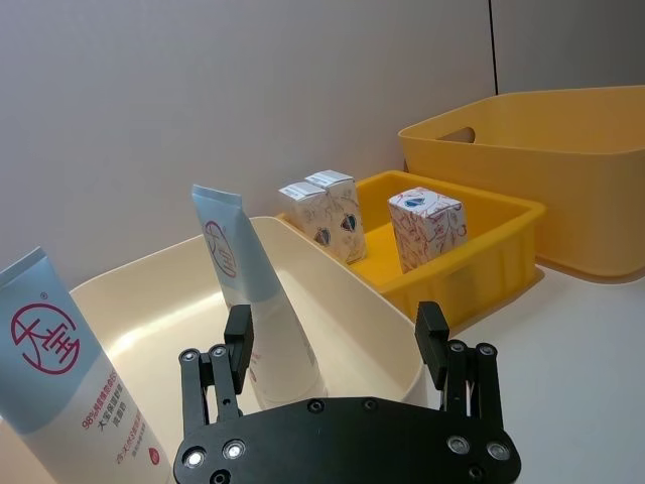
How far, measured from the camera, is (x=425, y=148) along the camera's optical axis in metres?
0.46

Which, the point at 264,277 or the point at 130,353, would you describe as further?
the point at 130,353

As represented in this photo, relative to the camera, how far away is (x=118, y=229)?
43.1cm

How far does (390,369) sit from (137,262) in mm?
311

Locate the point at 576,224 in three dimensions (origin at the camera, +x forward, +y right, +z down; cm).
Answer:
(32.8, 21.3, -1.6)

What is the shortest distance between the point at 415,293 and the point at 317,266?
0.339 ft

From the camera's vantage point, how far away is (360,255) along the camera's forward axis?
1.543 feet

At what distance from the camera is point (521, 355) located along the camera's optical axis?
293 millimetres

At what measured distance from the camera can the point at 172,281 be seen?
0.46 meters

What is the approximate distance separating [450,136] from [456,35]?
0.13 meters

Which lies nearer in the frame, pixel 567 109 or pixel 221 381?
pixel 221 381

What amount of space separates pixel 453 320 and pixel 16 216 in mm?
427

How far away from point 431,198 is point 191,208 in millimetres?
273

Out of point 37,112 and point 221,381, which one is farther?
point 37,112

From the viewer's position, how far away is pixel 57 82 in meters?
0.37

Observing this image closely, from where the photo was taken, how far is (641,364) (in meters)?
0.26

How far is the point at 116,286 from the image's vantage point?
0.44 metres

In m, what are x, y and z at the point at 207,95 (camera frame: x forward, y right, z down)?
(0.425, -0.123, -0.160)

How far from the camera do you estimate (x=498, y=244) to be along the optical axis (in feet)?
1.01

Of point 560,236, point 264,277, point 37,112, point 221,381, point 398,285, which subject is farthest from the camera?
point 37,112

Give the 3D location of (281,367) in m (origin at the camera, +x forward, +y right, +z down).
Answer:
(0.257, -0.026, 0.080)

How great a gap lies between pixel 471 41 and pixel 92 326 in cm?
58.8

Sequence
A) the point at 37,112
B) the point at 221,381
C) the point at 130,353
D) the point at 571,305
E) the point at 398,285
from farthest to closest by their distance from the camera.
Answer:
the point at 130,353 > the point at 37,112 > the point at 571,305 > the point at 398,285 > the point at 221,381
